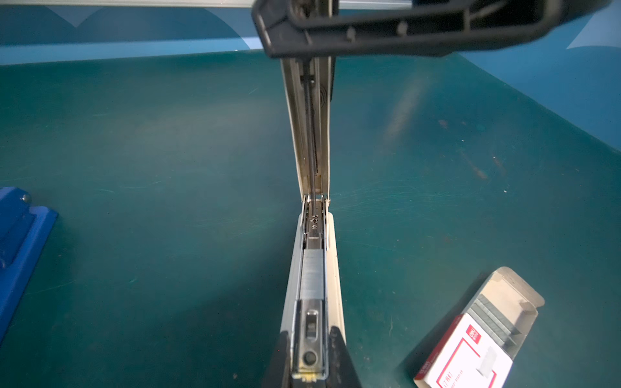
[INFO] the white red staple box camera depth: 0.155 m
